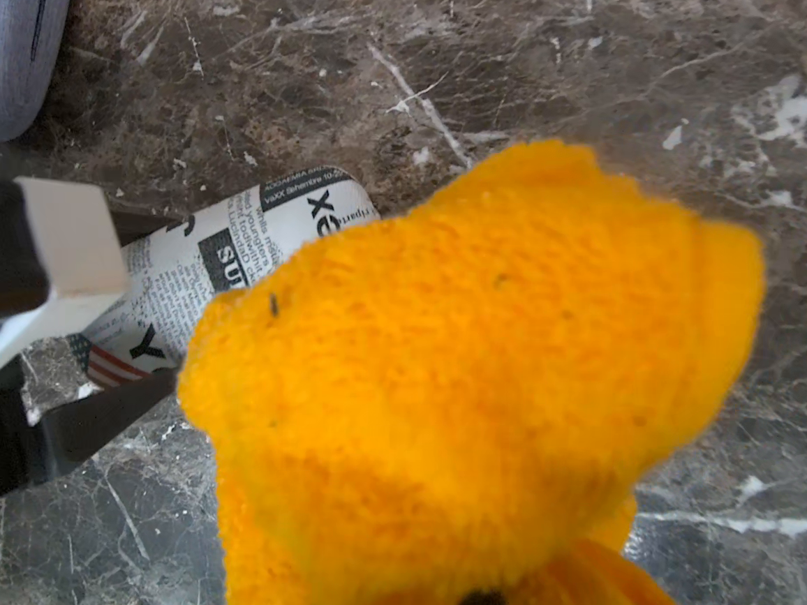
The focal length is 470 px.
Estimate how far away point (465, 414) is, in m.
0.064
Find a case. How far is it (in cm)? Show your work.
Pixel: (248, 253)
Opposite edges: (77, 359), (339, 169)
Apparent span = √((339 - 77)² + (359 - 169)²) = 324 px
Physical span ≈ 14.9 cm
Depth = focal length × physical span / apparent span = 470 × 14.9 / 324 = 21.6 cm
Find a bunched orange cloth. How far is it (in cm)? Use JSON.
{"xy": [468, 352], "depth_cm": 6.6}
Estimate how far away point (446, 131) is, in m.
0.228
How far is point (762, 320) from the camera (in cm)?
19.6
